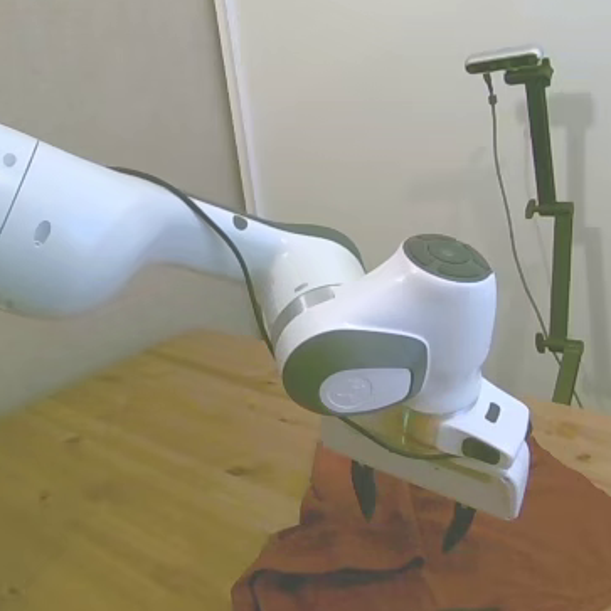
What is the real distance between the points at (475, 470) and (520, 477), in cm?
4.2
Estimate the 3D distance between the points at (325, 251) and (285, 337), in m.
0.09
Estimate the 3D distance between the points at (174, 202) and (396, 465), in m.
0.33
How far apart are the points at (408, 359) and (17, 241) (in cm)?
27.6
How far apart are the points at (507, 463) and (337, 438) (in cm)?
17.0
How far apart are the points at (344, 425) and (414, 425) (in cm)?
10.1
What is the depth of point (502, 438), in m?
0.54
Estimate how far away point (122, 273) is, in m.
0.42
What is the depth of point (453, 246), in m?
0.51
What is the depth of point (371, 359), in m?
0.47
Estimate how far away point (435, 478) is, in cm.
60.8
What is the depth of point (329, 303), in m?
0.50
